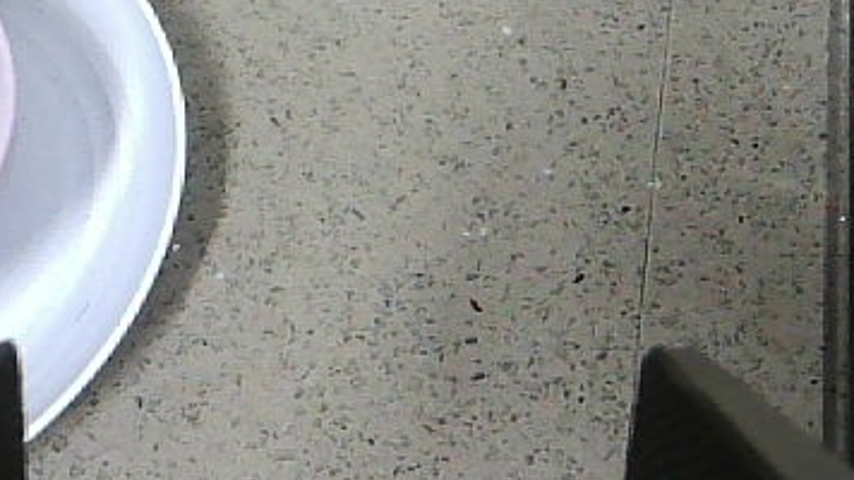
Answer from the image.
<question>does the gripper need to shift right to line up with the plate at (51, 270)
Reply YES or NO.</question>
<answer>NO</answer>
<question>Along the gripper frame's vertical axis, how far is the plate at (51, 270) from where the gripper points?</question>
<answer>8.7 centimeters down</answer>
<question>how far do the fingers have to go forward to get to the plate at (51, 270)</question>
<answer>20.1 centimeters</answer>
